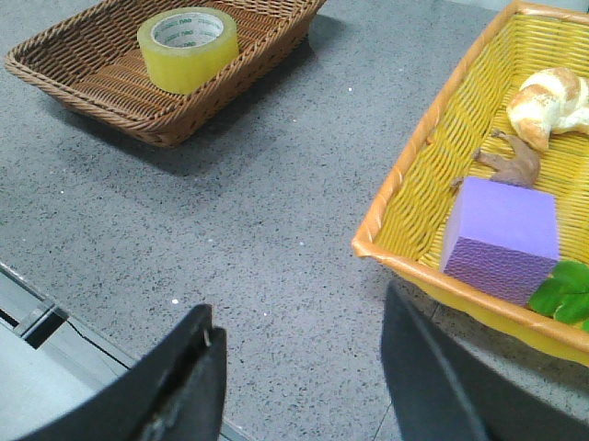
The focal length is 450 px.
**Tell me how much farther the gripper must advance to line up with the croissant at pixel (551, 103). [cm]**
Roughly 32.6 cm ahead of the tips.

**Tell me how much farther the gripper must advance to line up with the green leaf at pixel (573, 288). [cm]**
Roughly 17.3 cm ahead of the tips.

**Tell me how much farther the gripper must advance to line up with the purple block at pixel (502, 239). [cm]**
Roughly 16.8 cm ahead of the tips.

**Tell me how much farther the gripper must advance to line up with the yellow basket at pixel (405, 184). [cm]**
Roughly 23.2 cm ahead of the tips.

**How much should the claw move across and up or down to aim at the croissant at pixel (551, 103) (cm)?**
Roughly 23.0 cm right and 1.6 cm up.

